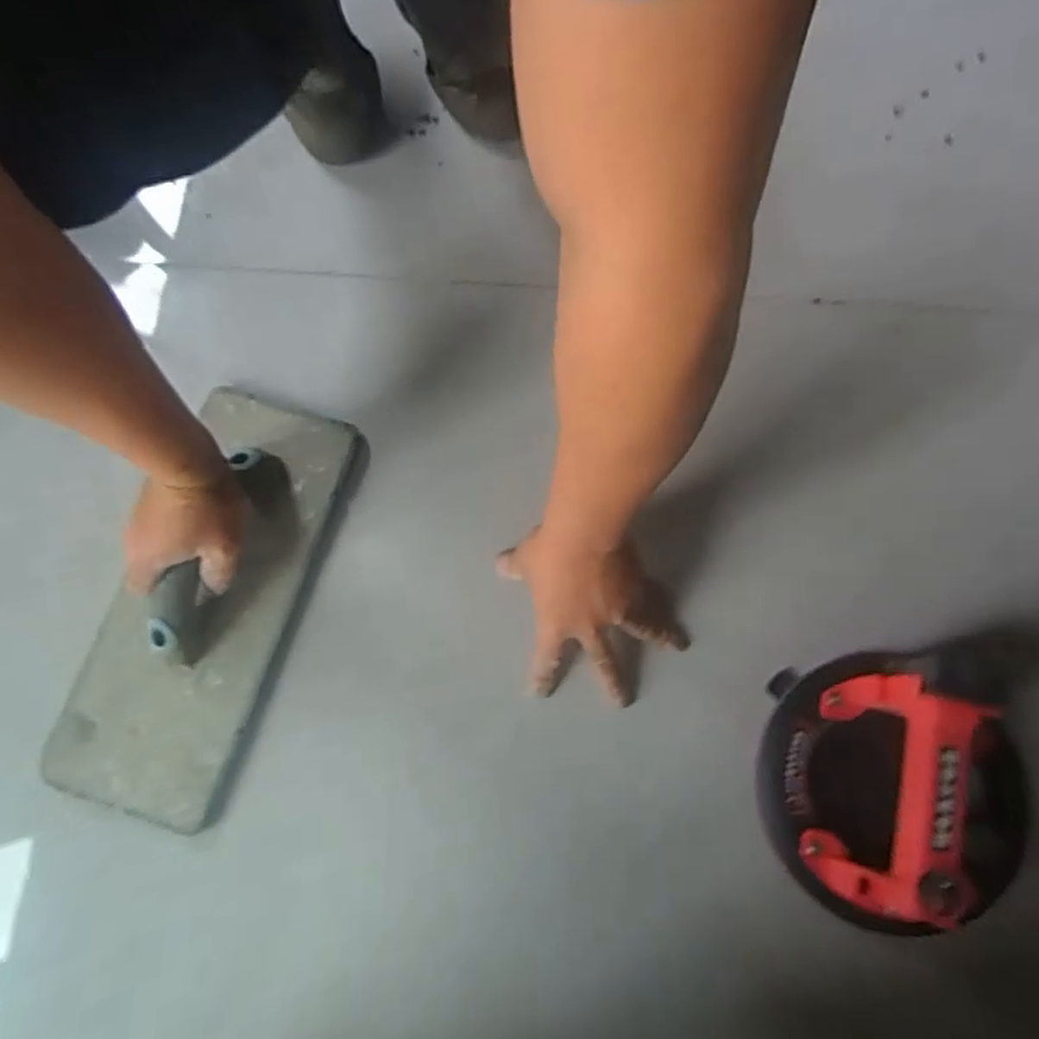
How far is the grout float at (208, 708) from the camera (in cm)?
54.9
